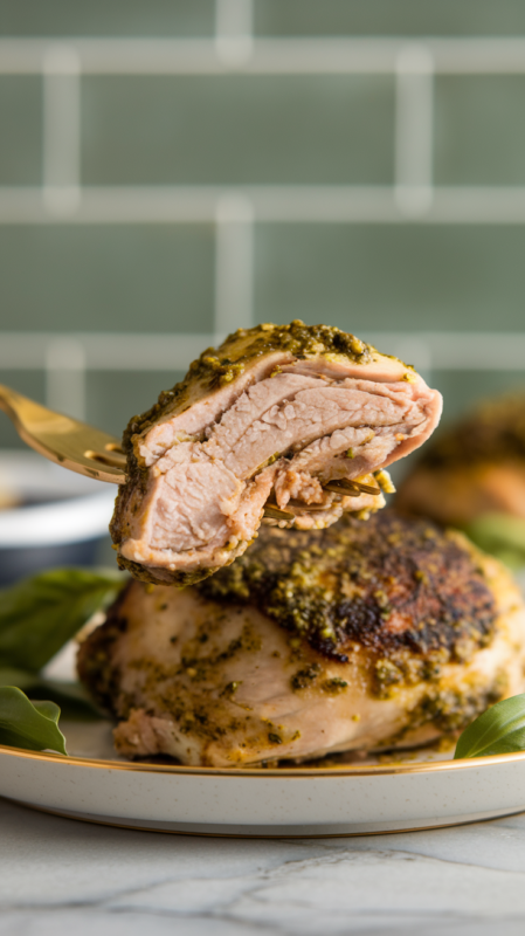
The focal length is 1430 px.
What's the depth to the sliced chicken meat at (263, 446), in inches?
13.1
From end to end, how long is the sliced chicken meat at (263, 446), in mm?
78
